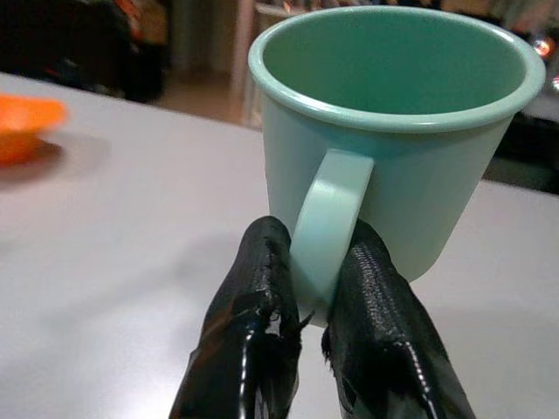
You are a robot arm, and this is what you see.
Seen from the camera, which is farther off, the surface at <277, 82> or the surface at <309, 237>? Reply in plain English.

Of the surface at <277, 82> and the surface at <309, 237>, the one farther from the camera is the surface at <277, 82>.

Answer this for the image: the surface at <37, 180> closer to the camera than the surface at <131, 353>?

no

Say how much deeper the surface at <396, 18> sits than the surface at <390, 140>. A rough figure will do. Reply in plain English.

The camera's distance to the surface at <396, 18> is greater than its distance to the surface at <390, 140> by 5 cm.

How far does the camera sit from the surface at <479, 41>? A rough figure will do. Reply in plain English.

The distance between the lens and the surface at <479, 41> is 12 cm.

How far off is the surface at <309, 237> from the surface at <131, 353>? A rough figure will do. Reply in plain English.

Straight-line distance, the surface at <131, 353> to the surface at <309, 237>: 20 cm.

Give the 3D distance separating the surface at <479, 41> and the surface at <37, 180>. A rough figure will do. Reply in plain English.

The distance from the surface at <479, 41> to the surface at <37, 180> is 45 cm.

